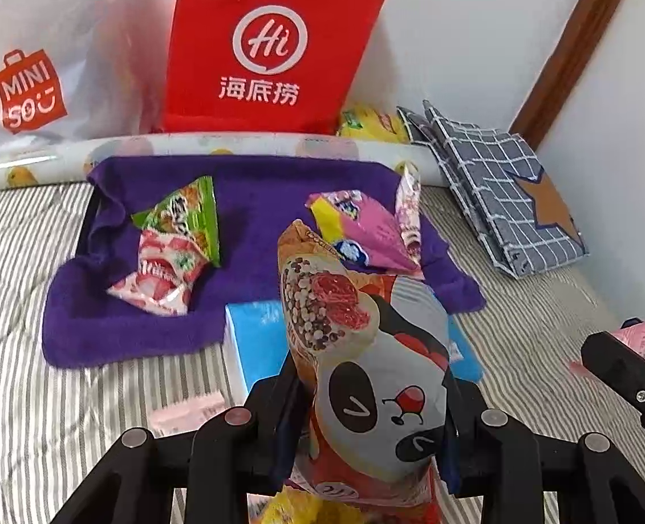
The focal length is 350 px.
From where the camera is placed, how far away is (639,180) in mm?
422

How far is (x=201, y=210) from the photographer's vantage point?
0.269 meters

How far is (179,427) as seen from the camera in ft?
0.599

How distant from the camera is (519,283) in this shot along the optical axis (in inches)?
15.39

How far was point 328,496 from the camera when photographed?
88 mm

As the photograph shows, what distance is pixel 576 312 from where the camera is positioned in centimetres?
38.3

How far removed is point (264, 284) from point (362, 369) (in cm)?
22.1

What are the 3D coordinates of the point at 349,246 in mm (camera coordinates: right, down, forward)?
(23, -13, 304)

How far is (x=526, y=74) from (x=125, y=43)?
70.5 centimetres

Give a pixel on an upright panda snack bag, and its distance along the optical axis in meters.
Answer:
[370, 374], 0.079 meters

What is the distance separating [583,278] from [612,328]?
0.102 metres

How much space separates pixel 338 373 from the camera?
0.081 metres

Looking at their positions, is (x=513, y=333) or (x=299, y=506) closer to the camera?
(x=299, y=506)

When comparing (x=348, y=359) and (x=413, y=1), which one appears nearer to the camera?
(x=348, y=359)

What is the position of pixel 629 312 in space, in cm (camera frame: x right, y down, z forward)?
(56.1, 9.7, 45.9)

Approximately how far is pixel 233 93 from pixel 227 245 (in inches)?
7.67

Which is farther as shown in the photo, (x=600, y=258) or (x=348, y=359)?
(x=600, y=258)

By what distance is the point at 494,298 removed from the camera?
0.360 m
